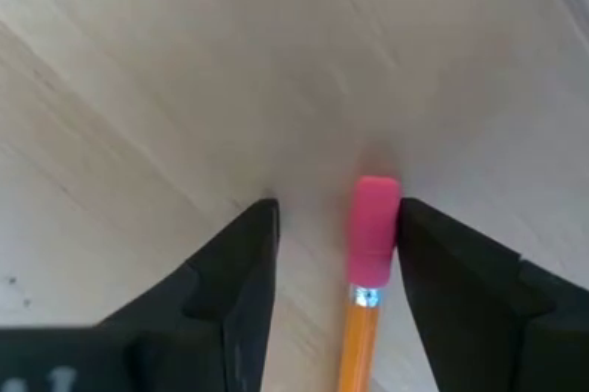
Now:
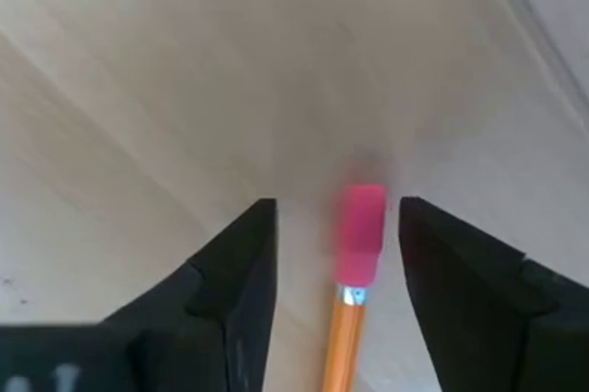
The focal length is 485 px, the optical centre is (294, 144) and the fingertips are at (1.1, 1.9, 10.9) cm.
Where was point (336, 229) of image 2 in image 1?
[348, 224]
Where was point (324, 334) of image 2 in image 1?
[338, 336]
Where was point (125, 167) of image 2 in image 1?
[130, 160]
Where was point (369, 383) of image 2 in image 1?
[386, 389]
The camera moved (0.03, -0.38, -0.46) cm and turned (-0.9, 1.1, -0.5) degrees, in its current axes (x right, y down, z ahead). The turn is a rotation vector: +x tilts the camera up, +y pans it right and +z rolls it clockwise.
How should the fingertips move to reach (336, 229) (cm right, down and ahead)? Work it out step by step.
Same point in image 1: (348, 224)
Lens distortion: small
With the camera's turn undone = (348, 224) rotated by (0.9, -1.1, 0.5) degrees = (338, 216)
Disparity in y = 216 − 229 = -13 px
Pixels from centre = 216 − 144 = 72 px
Depth = (focal length × move down − pixels from centre × move ahead) ÷ disparity = (485 × (-0.38) − 72 × (-0.46)) ÷ (-13) = (-184.3 − (-33.12)) ÷ (-13) = -151.18 ÷ (-13) = 11.6 cm
Right of the camera = (x − centre x) × depth ÷ focal length = (336 − 294) × 11.6 ÷ 485 = 1.0 cm
Down from the camera = (y − centre y) × depth ÷ focal length = (229 − 144) × 11.6 ÷ 485 = 2.0 cm
From the fingertips = (right, down, depth) − fingertips = (1.0, 2.0, 11.6) − (1.1, 1.9, 10.9) = (-0.1, 0.1, 0.7) cm
Between the fingers? maybe
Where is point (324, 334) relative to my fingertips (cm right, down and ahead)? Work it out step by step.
Same point in image 1: (338, 336)
Lens distortion: small
With the camera's turn undone = (338, 336) rotated by (0.9, -1.1, 0.5) degrees = (327, 327)
Disparity in y = 327 − 334 = -7 px, too small to triangulate
Depth ≈ 13.6 cm
Right of the camera = (x − centre x) × depth ÷ focal length = (324 − 294) × 13.6 ÷ 485 = 0.8 cm
Down from the camera = (y − centre y) × depth ÷ focal length = (334 − 144) × 13.6 ÷ 485 = 5.3 cm
From the fingertips = (right, down, depth) − fingertips = (0.8, 5.3, 13.6) − (1.1, 1.9, 10.9) = (-0.3, 3.4, 2.7) cm
Between the fingers? no
